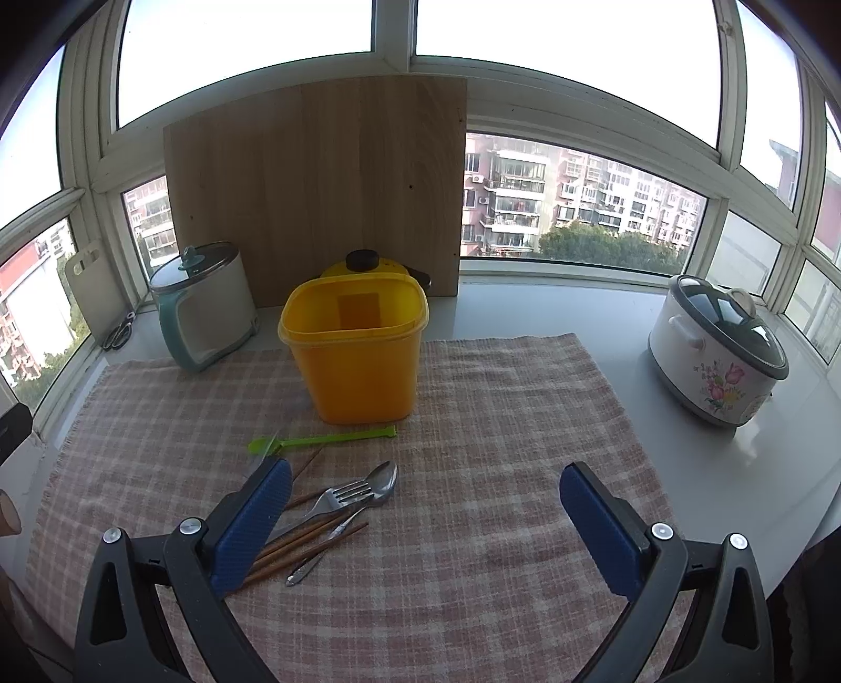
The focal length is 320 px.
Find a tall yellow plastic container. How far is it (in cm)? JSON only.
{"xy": [331, 316], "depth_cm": 38.0}
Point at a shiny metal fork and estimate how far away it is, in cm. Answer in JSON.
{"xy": [334, 499], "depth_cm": 28.9}
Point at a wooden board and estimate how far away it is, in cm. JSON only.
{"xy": [310, 174], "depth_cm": 44.5}
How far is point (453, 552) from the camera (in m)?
0.265
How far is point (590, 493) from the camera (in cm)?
8.4
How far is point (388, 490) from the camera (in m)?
0.303
